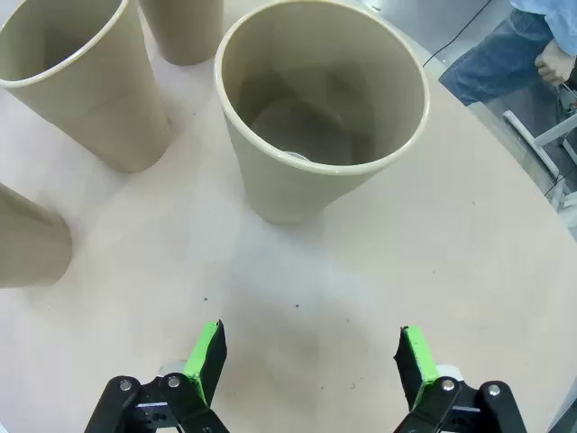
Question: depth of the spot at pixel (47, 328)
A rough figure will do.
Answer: 22 cm

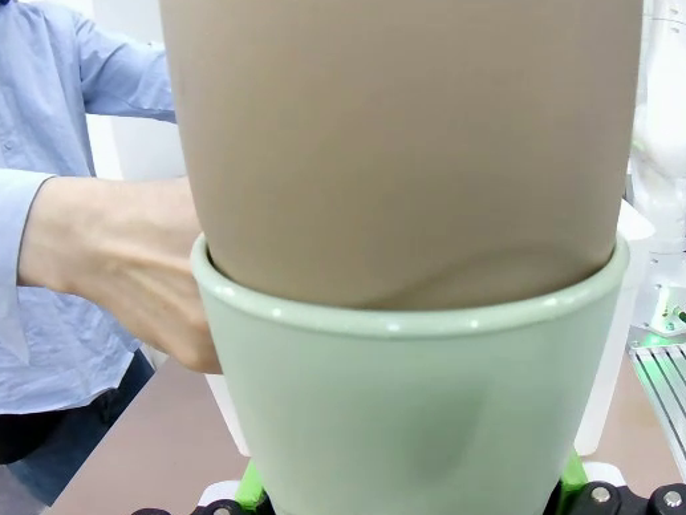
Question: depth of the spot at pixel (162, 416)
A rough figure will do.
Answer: 52 cm

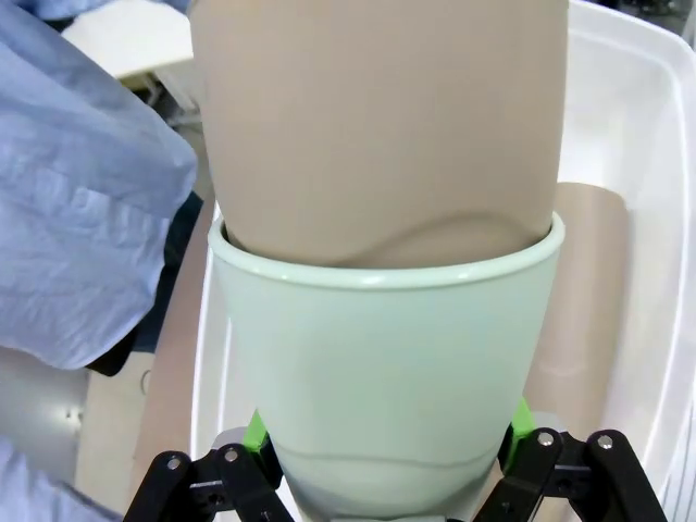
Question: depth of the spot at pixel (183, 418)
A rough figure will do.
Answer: 45 cm

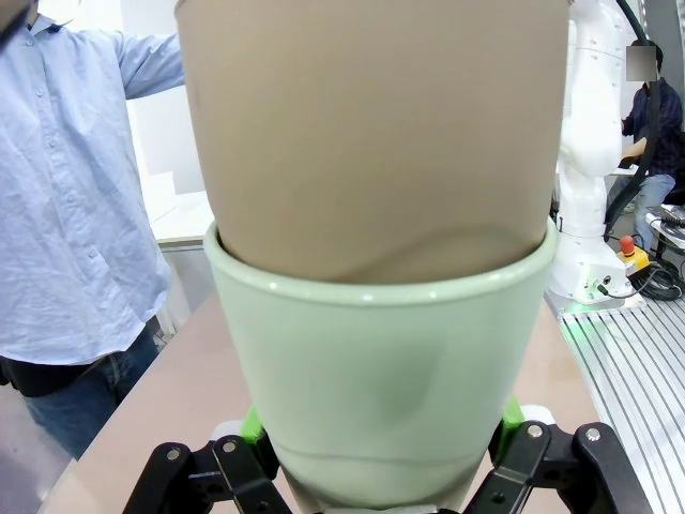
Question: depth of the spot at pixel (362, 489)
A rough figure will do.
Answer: 8 cm

